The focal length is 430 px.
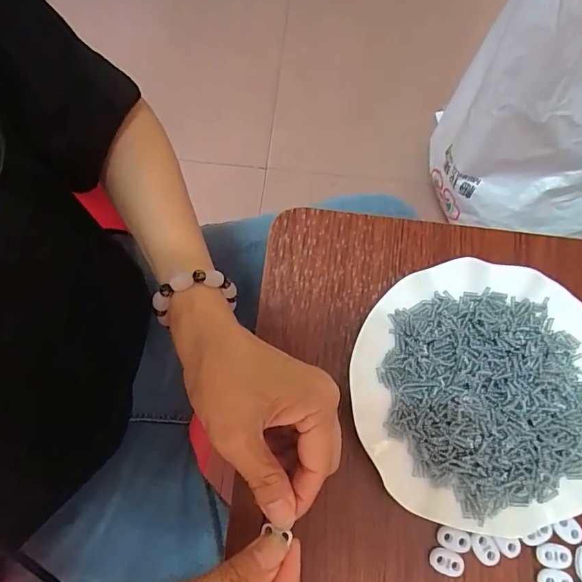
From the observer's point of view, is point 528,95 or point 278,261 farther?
point 528,95

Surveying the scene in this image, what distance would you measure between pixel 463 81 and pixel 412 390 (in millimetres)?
650

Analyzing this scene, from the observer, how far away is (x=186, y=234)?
29.0 centimetres

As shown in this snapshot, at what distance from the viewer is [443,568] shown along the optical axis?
27.3cm

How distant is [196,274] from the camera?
25.7 cm

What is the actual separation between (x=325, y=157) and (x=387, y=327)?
0.766 m

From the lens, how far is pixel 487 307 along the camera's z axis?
313 millimetres

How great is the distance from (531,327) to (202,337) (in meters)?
0.234

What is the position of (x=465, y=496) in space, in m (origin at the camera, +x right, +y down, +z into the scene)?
(0.116, 0.137, 0.274)

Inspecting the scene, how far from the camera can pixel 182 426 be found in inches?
18.01

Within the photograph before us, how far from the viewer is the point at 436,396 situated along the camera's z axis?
297mm

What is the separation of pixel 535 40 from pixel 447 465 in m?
0.585

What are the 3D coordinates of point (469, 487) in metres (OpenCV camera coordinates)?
(0.119, 0.131, 0.275)

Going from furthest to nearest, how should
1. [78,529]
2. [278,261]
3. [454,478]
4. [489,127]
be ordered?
1. [489,127]
2. [78,529]
3. [278,261]
4. [454,478]

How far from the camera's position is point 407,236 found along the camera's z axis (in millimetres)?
356

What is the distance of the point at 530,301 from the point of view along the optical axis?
1.028ft

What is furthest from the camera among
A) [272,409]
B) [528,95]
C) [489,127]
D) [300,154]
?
[300,154]

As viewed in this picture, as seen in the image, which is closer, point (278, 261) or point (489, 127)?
point (278, 261)

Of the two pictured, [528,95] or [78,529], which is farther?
[528,95]

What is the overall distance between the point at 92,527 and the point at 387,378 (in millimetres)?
317

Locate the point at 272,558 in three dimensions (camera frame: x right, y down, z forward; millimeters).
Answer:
(-10, 141, 214)

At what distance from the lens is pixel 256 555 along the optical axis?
0.699 feet

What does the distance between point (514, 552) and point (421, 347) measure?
0.151 m
